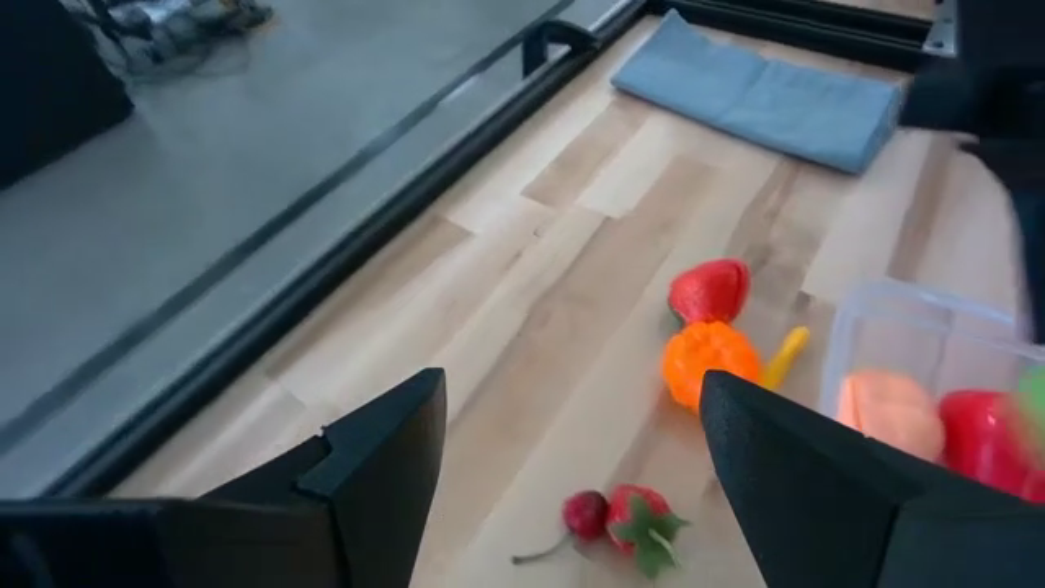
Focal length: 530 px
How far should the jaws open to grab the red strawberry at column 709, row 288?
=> 4.4 cm
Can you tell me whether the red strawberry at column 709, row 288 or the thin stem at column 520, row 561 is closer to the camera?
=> The thin stem is nearer.
